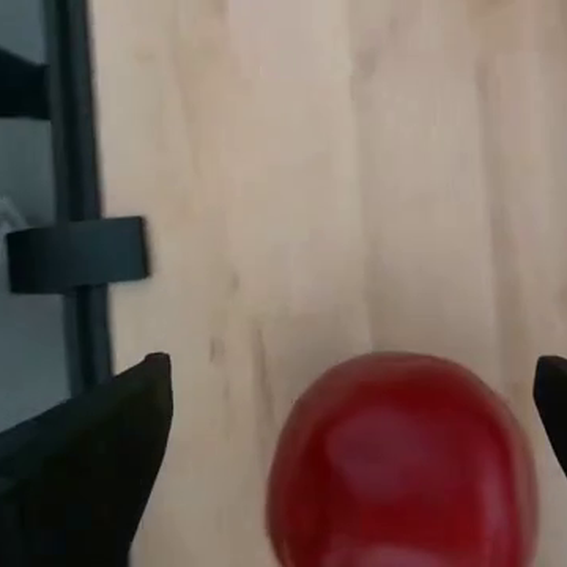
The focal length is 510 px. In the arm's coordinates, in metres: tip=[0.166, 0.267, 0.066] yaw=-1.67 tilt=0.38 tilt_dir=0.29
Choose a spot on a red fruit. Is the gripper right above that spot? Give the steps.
Red fruit: pixel (400, 459)
Going straight down, the gripper lands at: (375, 335)
Gap right in the image ≈ 0.008 m
Gap up in the image ≈ -0.024 m
Image right, in the arm's axes = (cos(yaw), sin(yaw)) = (cos(-1.67), sin(-1.67)) = (-0.099, -0.995)
Image up, in the arm's axes = (-sin(yaw), cos(yaw)) = (0.995, -0.099)
Move = gap right * image right + gap up * image up = 0.008 * (-0.099, -0.995) + (-0.024) * (0.995, -0.099) = (-0.025, -0.006) m
New position = tip + move = (0.166, 0.267) + (-0.025, -0.006) = (0.141, 0.261) m
Length of the move = sqrt((-0.025)^2 + (-0.006)^2) = 0.026 m
Lined up (within 0.02 m)? 0.026 >= 0.02, so no
